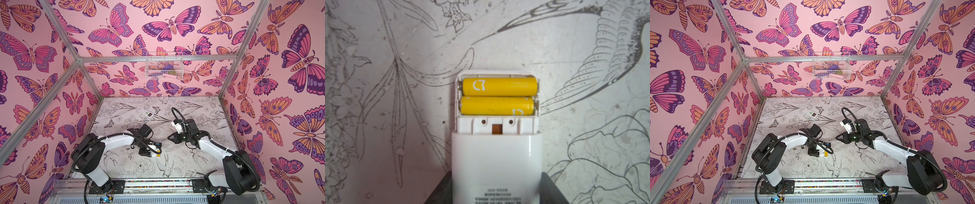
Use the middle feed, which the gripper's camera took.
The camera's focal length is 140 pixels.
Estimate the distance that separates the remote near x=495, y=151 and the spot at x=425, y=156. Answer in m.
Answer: Approximately 0.055 meters.
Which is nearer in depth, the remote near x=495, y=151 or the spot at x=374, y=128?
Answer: The remote near x=495, y=151 is nearer the lens.
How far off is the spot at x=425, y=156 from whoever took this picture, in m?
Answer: Approximately 0.105 meters.
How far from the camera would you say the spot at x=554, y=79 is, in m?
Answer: 0.100 meters or so.
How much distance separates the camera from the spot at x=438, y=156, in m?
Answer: Roughly 0.105 meters from the viewpoint.
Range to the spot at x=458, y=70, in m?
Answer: Somewhere near 0.099 meters.
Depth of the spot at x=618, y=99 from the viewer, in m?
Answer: Estimated at 0.101 meters.
